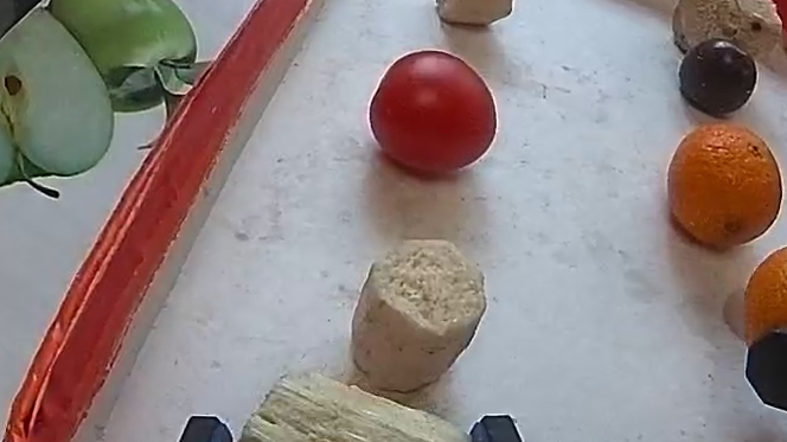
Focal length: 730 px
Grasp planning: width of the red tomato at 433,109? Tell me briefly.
I'd estimate 0.033 m.
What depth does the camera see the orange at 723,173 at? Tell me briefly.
0.182 m or so.
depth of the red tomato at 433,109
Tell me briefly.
It's about 0.178 m away.
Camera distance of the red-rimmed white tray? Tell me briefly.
Roughly 0.168 m.
